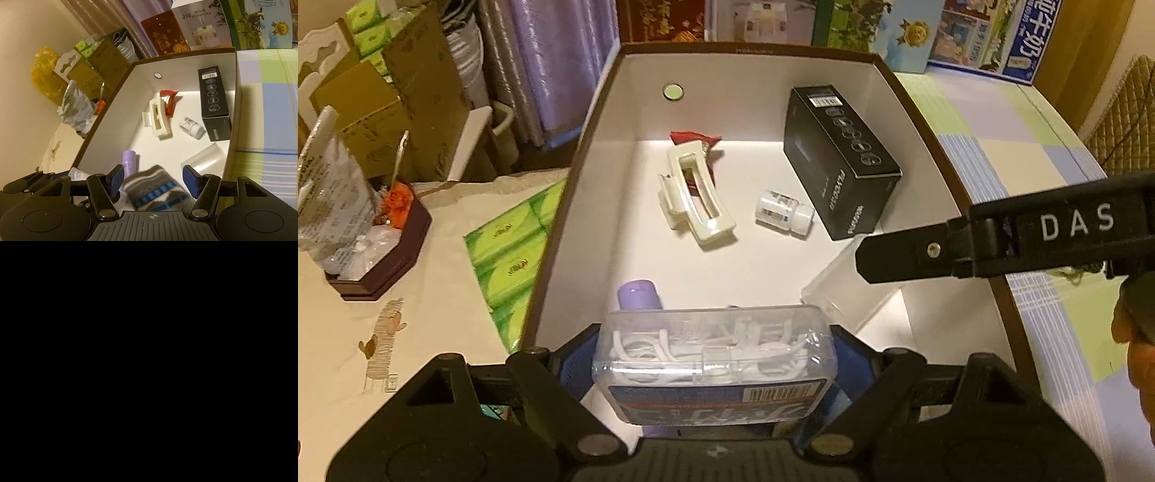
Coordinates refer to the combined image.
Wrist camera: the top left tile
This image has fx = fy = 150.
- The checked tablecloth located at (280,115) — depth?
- 0.230 meters
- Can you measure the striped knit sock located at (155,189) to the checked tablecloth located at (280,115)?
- 0.281 meters
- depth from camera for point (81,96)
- 1.004 meters
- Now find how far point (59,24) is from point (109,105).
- 1.684 meters
